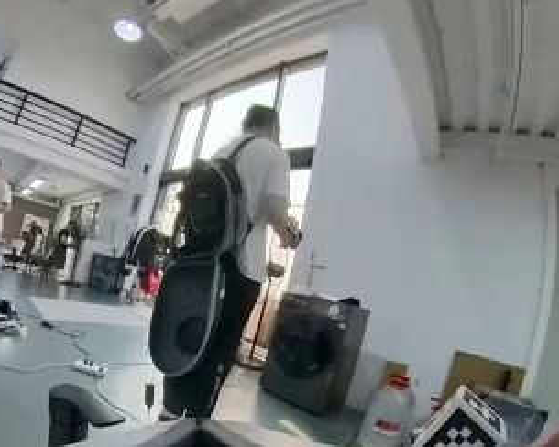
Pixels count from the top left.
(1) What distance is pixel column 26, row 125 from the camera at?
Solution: Its depth is about 12.9 feet.
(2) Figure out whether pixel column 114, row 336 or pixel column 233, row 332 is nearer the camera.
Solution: pixel column 233, row 332
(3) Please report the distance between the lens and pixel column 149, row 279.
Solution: Approximately 13.4 feet.
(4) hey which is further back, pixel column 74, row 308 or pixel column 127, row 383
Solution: Pixel column 74, row 308 is the farther one.
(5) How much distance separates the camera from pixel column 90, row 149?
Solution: Depth: 16.3 feet.
